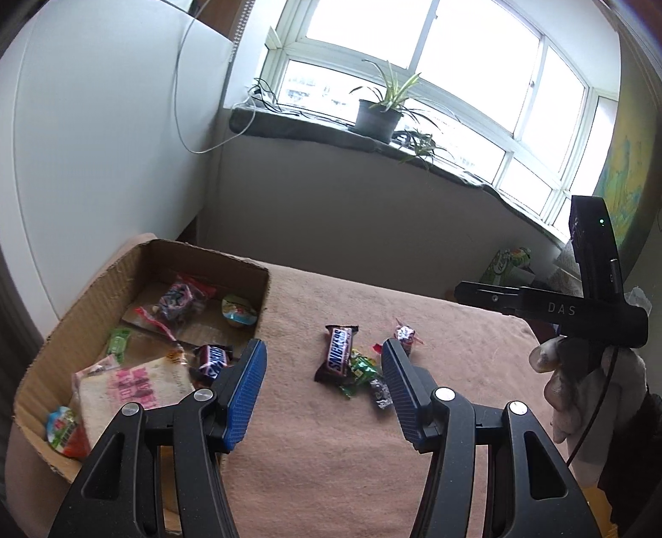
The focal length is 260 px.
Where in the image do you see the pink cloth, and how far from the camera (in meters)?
[329,461], 0.180 meters

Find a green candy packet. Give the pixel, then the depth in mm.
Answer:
(361, 372), 263 mm

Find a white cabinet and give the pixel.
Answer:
(96, 143)

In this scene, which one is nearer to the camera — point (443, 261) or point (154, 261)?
point (154, 261)

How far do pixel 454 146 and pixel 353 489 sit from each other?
176.7 cm

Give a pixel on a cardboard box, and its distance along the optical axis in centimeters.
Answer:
[130, 271], 23.1 centimeters

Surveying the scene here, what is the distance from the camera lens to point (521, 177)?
4.966 ft

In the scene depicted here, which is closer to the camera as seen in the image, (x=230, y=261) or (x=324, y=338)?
(x=230, y=261)

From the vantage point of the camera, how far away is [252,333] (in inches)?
10.62

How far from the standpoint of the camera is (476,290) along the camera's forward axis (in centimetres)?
17.7

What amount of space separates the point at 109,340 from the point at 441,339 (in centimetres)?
43.8

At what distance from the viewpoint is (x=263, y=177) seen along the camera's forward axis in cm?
71.6

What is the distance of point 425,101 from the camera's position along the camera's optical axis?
1241 mm

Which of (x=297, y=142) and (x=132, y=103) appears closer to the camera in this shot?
(x=132, y=103)

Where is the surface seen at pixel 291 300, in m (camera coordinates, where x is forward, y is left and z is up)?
(0.338, 0.052, -0.041)

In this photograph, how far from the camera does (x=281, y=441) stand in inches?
7.28

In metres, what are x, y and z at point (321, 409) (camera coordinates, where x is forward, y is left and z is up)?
(0.226, 0.008, -0.135)

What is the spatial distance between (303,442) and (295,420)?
0.077ft

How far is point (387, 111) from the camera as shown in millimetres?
675

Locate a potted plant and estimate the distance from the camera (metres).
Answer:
(382, 112), 0.677 metres

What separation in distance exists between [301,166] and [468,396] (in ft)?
2.238

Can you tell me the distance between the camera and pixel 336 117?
1304 mm
